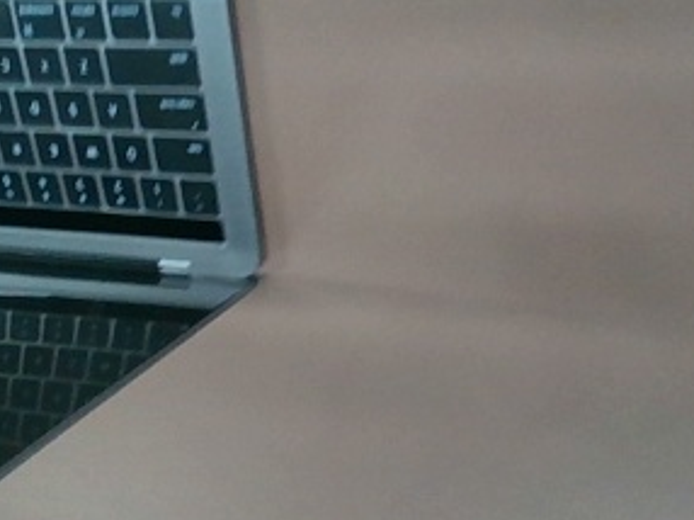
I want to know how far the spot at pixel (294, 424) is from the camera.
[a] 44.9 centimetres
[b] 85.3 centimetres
[a]
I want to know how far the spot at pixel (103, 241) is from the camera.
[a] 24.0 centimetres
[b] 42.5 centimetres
[b]
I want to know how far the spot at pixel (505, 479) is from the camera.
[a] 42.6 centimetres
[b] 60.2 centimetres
[a]
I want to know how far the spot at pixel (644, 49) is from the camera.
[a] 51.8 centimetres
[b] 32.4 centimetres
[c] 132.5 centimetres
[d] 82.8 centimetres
[b]
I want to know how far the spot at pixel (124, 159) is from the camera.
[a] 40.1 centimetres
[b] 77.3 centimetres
[a]
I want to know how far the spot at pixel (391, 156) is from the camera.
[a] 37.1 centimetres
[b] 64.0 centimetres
[a]
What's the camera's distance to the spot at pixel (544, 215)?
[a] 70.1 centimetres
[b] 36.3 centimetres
[b]
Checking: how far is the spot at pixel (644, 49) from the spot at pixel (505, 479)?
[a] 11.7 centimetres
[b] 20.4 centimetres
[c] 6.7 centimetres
[b]
